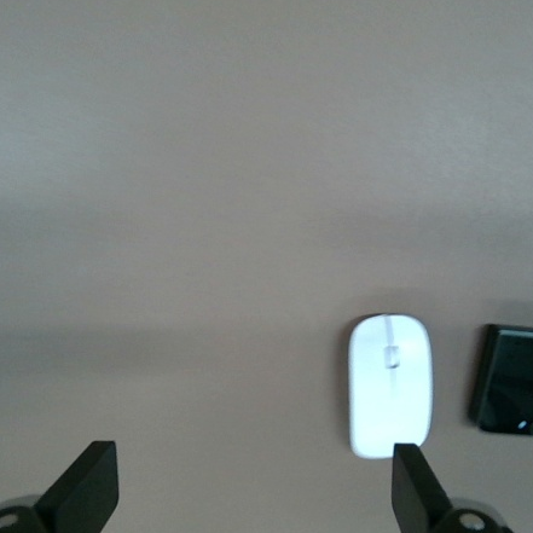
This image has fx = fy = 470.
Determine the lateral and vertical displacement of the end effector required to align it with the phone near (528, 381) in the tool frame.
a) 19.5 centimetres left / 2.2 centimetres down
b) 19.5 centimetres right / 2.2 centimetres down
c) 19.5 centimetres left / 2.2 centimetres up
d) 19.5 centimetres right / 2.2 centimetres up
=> b
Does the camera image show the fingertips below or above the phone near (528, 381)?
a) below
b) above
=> a
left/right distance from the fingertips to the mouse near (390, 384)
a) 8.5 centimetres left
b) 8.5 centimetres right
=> b
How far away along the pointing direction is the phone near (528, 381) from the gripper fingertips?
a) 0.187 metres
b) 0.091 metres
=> a
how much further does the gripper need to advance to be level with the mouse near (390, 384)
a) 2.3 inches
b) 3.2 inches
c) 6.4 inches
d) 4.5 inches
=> c
